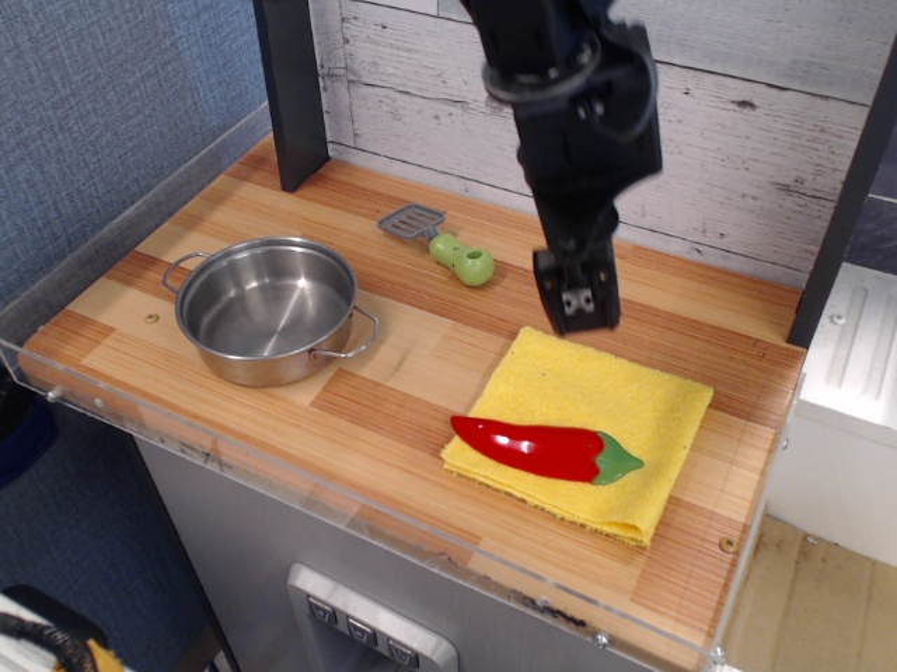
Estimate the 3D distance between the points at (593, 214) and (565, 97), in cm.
4.3
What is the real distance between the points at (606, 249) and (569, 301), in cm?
2.3
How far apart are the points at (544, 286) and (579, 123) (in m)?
0.06
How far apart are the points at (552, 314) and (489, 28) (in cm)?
10.9
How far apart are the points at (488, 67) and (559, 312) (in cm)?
9.4
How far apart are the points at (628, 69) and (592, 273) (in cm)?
7.2
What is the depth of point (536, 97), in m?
0.27
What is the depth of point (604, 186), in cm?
30.2
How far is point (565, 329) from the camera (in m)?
0.34
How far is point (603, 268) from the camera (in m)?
0.30
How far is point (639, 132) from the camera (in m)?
0.29
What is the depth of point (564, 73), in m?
0.27
